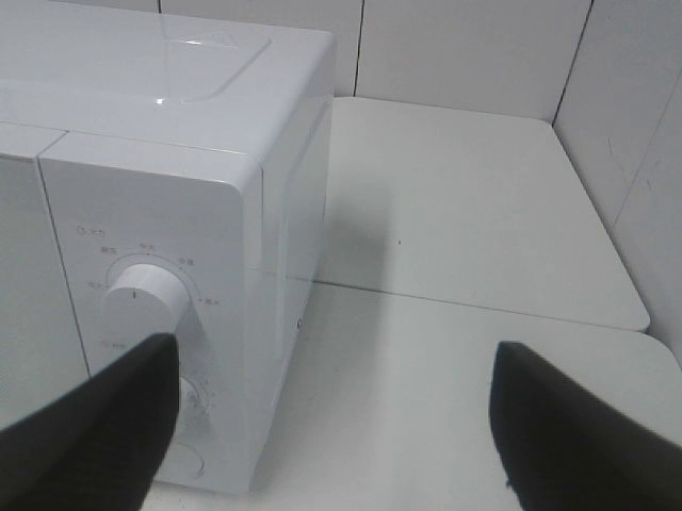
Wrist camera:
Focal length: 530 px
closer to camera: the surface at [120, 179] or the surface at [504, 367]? The surface at [504, 367] is nearer.
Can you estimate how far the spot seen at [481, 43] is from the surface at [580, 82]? Looks like 15.8 centimetres.
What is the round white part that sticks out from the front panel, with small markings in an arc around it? a control knob
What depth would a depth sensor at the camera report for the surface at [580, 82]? The depth is 80.2 centimetres.
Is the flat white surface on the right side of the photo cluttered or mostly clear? mostly clear
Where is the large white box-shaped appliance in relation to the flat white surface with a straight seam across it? The appliance is to the left of the seamed white surface.
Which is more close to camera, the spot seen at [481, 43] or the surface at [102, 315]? The surface at [102, 315], by the look of it.
